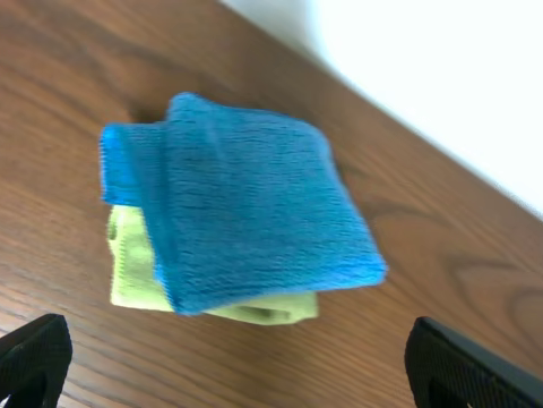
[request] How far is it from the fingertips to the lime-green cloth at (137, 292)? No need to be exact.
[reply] about 14 cm
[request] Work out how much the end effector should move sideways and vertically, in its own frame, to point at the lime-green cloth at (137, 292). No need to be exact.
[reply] 6 cm to the left / 7 cm down
